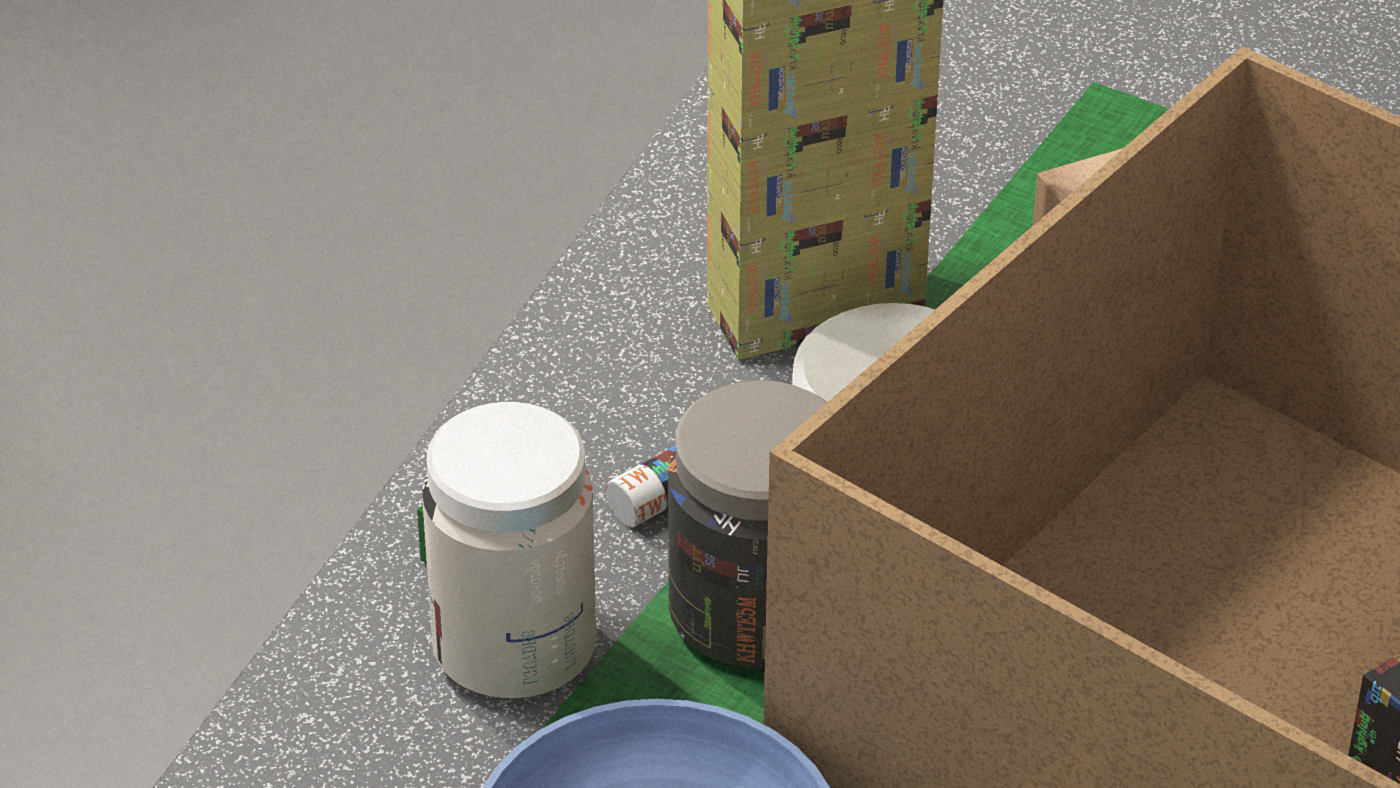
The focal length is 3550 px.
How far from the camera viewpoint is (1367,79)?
1.66 m

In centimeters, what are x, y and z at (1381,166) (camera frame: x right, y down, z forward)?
(26.4, -8.8, 137.4)

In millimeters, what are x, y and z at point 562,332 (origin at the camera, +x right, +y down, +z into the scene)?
(-59, -26, 1528)

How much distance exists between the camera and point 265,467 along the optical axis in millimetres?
2372

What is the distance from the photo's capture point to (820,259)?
1490mm

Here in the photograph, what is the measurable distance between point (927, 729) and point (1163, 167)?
0.847 feet

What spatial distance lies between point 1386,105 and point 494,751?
0.56m

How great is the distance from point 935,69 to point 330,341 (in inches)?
42.76

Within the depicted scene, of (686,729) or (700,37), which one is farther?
(700,37)

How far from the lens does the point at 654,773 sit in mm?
1317

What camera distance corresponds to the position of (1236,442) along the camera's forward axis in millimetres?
1471

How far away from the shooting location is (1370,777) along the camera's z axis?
43.82 inches

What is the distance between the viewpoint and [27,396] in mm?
2424

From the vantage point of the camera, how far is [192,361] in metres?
2.45

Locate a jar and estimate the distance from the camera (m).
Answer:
(510, 550), 1.306 m

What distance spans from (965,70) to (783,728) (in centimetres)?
46.1

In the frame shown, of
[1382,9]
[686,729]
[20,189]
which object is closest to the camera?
[686,729]

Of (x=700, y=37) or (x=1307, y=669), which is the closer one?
(x=1307, y=669)
